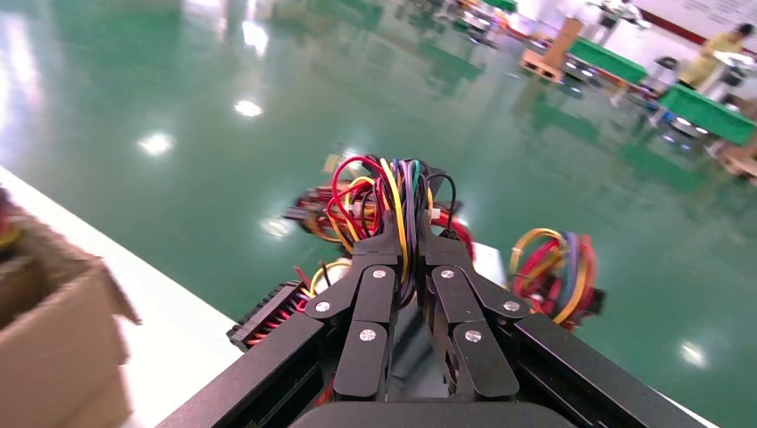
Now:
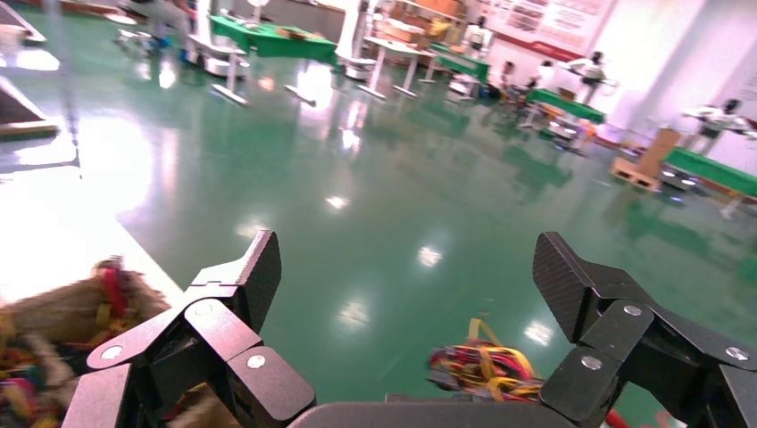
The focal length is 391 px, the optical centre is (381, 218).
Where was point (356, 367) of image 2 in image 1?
[276, 265]
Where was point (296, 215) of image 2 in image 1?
[196, 119]
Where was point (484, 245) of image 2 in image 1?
[399, 140]
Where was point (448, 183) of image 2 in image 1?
[362, 79]
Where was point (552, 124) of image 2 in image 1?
[466, 14]
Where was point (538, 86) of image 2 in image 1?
out of view
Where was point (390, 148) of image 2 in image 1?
[300, 43]
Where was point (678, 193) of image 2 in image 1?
[578, 83]
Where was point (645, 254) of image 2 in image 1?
[547, 142]
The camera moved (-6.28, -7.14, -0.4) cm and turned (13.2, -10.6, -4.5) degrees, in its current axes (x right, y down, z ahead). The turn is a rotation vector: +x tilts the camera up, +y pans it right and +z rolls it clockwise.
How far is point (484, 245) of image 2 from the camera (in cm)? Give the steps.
Match in image 1: (399, 140)
Lens distortion: small
Corrected for the turn = (399, 140) rotated by (-13.2, 10.6, 4.5) degrees = (475, 235)
Parallax in y = 235 - 245 = -10 px
Pixels from centre = 235 - 218 = 17 px
Depth = (focal length · move down - pixels from centre · move ahead) / parallax = (391 · (-7.14) - 17 · (-0.4)) / (-10) = (-2791.74 - (-6.8)) / (-10) = -2784.94 / (-10) = 278.5 cm
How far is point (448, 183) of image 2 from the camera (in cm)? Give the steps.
Match in image 1: (362, 79)
Lens distortion: small
Corrected for the turn = (362, 79) rotated by (-13.2, 10.6, 4.5) degrees = (441, 175)
Parallax in y = 175 - 183 = -8 px, too small to triangulate
Estimated depth ≈ 350.0 cm
